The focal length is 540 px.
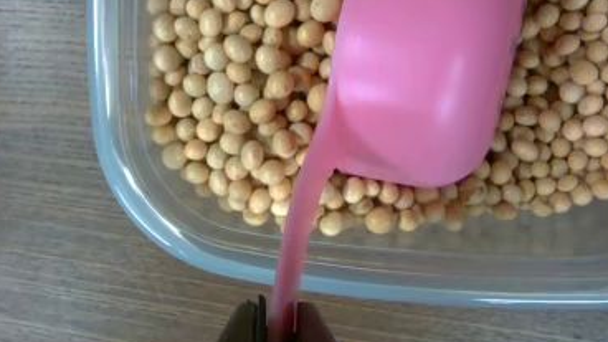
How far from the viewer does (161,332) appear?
226mm

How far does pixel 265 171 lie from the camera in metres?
0.138

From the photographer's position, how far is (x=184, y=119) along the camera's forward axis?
14.2 cm

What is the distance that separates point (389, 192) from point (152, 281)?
12.0 cm

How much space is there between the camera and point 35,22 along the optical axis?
0.196 metres

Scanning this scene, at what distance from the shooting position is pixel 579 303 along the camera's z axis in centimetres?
13.9

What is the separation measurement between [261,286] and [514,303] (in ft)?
0.345

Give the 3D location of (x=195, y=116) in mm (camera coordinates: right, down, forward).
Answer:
(-29, -15, 141)

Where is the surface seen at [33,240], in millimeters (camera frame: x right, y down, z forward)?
(-112, 29, 219)

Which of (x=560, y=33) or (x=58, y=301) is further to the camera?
(x=58, y=301)

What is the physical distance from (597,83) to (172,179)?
120mm

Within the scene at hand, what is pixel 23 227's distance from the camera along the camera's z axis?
0.715 ft

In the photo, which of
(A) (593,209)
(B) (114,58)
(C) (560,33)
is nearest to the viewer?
(B) (114,58)

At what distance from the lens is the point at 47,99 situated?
8.01 inches

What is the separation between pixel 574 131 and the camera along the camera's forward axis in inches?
6.03

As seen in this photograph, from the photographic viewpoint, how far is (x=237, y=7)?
133mm

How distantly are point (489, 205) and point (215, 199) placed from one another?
0.267 feet

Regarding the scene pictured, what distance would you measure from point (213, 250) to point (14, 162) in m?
0.123

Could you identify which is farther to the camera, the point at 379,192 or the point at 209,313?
the point at 209,313

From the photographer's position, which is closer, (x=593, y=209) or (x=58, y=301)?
(x=593, y=209)

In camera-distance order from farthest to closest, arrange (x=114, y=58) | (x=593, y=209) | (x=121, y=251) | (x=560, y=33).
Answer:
(x=121, y=251) → (x=593, y=209) → (x=560, y=33) → (x=114, y=58)

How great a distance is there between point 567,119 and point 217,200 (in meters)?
0.101

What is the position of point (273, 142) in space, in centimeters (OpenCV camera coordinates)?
(-0.8, -0.7, 13.8)
